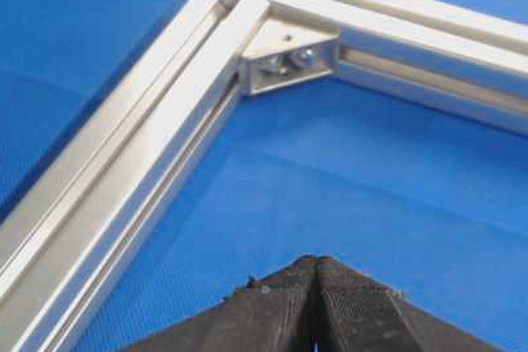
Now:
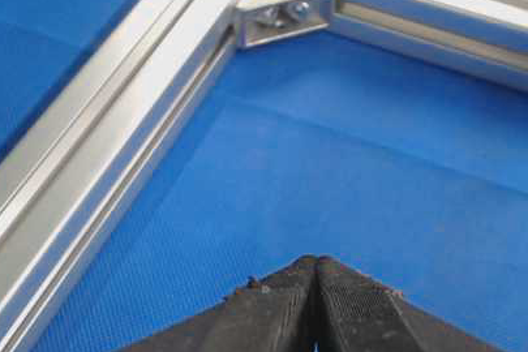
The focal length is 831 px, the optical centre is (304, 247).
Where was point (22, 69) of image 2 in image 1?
[33, 117]
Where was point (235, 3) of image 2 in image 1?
[240, 52]
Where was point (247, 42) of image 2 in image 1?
[252, 89]
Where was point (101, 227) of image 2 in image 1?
[108, 273]
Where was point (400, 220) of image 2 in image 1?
[404, 264]
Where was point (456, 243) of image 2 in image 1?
[460, 285]
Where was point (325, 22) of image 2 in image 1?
[329, 69]
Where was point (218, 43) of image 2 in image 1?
[224, 90]
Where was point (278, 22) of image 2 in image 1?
[283, 70]
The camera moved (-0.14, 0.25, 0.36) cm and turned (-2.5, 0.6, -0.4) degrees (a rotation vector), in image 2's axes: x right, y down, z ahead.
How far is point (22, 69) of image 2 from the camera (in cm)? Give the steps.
Same point in image 1: (33, 117)
Lens distortion: small
With the camera's turn undone = (33, 117) rotated by (2.5, -0.6, 0.4) degrees = (22, 77)
Disparity in y = 77 - 69 = 8 px, too small to triangulate
Estimated depth: about 30.3 cm
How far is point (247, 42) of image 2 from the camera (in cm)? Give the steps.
Same point in image 1: (252, 89)
Lens distortion: small
With the camera's turn undone = (252, 89) rotated by (2.5, -0.6, 0.4) degrees = (244, 51)
Disparity in y = 51 - 42 = 9 px, too small to triangulate
Estimated depth: about 31.2 cm
